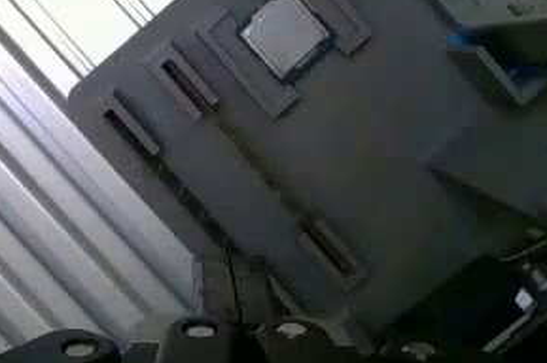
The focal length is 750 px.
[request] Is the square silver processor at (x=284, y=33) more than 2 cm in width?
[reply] yes
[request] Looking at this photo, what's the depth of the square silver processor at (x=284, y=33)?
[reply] 14.0 in
